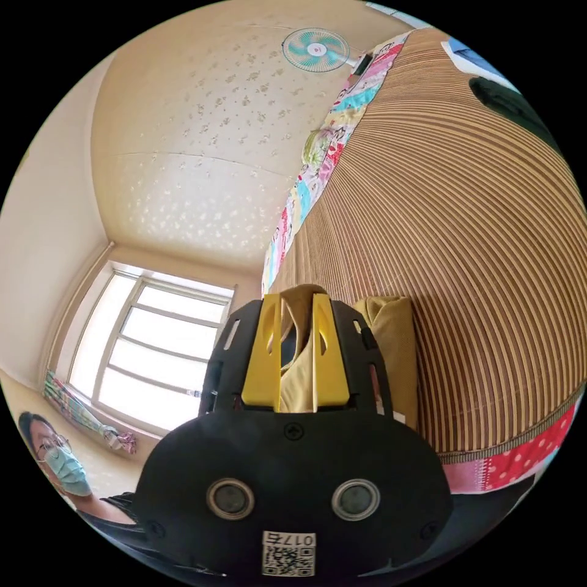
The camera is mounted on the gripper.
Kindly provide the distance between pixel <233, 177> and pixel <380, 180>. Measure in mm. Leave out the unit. 1376
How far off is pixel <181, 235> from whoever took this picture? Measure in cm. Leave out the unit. 171.1
